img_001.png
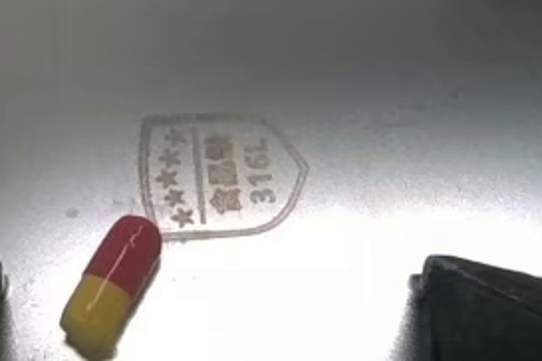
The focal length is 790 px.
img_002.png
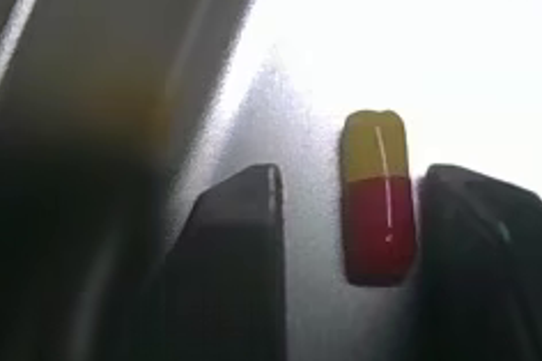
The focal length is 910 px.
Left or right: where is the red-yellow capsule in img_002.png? Right
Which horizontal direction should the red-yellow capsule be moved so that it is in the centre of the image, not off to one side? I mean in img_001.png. Right
